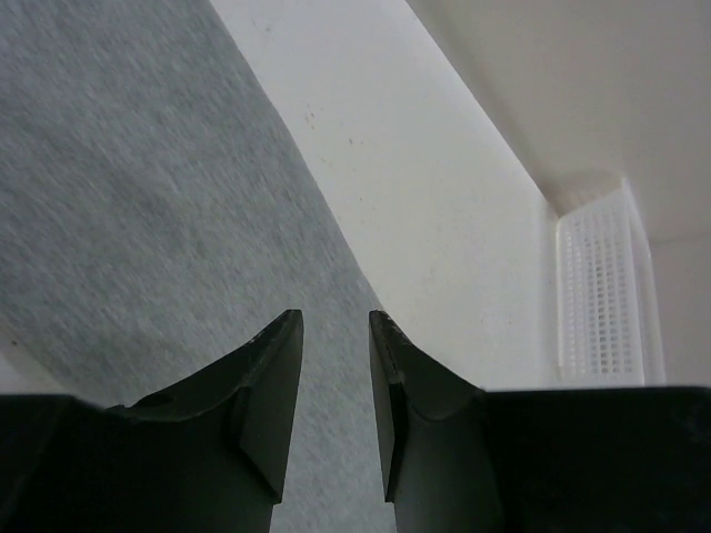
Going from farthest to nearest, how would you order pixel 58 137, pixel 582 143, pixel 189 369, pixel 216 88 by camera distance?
pixel 582 143 > pixel 216 88 > pixel 189 369 > pixel 58 137

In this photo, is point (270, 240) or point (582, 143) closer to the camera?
point (270, 240)

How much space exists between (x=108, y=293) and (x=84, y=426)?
0.166 m

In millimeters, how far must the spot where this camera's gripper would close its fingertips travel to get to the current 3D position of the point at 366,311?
161

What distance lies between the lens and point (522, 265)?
55.9cm

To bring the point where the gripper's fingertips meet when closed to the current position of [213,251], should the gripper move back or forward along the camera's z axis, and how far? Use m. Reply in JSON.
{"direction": "forward", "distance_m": 0.075}

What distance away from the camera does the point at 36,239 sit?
0.549 ft

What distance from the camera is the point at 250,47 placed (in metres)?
0.263

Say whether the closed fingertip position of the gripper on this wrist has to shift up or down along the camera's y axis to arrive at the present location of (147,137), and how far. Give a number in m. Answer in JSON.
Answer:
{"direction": "up", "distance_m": 0.082}

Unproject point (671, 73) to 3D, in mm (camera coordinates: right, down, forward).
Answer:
(357, -219, 472)

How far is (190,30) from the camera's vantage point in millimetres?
233

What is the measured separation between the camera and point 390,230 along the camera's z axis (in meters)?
0.345

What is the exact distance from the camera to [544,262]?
0.629 meters

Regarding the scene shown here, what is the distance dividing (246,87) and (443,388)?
23.3 centimetres

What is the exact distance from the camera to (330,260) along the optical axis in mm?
289

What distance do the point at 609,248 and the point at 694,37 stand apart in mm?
270

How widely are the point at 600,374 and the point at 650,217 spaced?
13.13 inches

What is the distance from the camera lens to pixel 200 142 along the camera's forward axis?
228 millimetres

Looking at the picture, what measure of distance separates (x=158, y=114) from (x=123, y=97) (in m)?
0.017

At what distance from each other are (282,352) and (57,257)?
11.6 cm

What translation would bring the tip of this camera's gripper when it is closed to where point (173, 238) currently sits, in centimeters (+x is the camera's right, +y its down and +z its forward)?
(-7.9, -3.3, 6.0)

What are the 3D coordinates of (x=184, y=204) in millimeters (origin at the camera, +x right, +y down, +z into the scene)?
(-81, -34, 216)

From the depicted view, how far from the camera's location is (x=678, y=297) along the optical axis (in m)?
0.742

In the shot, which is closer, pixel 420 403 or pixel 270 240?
pixel 420 403

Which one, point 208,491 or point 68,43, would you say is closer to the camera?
point 208,491

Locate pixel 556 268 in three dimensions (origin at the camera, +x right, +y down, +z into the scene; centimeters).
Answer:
(32.2, -0.7, 66.5)

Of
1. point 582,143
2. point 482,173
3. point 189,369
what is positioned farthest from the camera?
point 582,143
